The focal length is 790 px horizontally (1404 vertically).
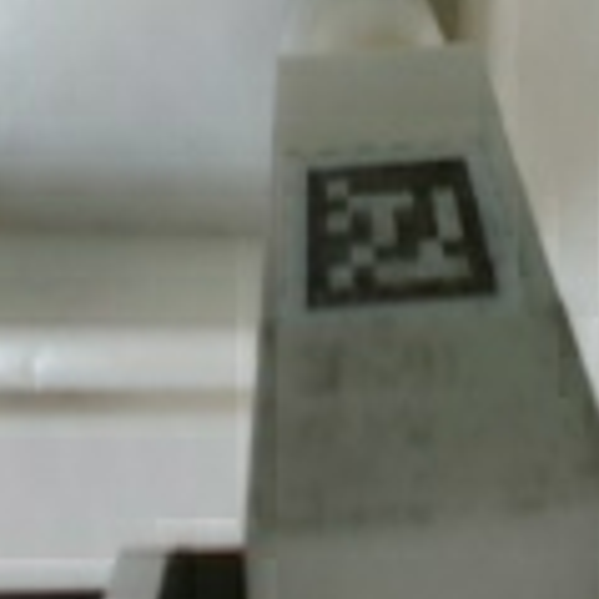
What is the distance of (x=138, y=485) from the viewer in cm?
15.1

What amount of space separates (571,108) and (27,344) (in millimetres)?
98

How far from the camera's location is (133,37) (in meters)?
0.155

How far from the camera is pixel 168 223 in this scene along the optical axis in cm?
16.4

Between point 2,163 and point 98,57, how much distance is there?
0.074 ft

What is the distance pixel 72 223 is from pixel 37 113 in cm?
1.4

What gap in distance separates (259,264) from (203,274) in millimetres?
11

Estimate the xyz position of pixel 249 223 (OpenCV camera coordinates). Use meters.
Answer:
(-0.010, -0.009, 0.165)

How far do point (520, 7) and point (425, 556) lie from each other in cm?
8.2

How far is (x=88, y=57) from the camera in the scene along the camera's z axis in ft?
0.512

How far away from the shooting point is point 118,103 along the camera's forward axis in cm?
15.8

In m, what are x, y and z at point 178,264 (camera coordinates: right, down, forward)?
(-0.024, -0.004, 0.159)

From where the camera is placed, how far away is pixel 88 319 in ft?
0.482

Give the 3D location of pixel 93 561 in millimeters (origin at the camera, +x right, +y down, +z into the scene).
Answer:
(-38, 27, 155)

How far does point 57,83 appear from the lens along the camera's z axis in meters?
0.157

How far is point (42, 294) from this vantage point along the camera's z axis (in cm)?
15.1

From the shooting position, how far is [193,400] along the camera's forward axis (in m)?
0.147

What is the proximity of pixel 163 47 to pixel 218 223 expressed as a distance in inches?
0.91
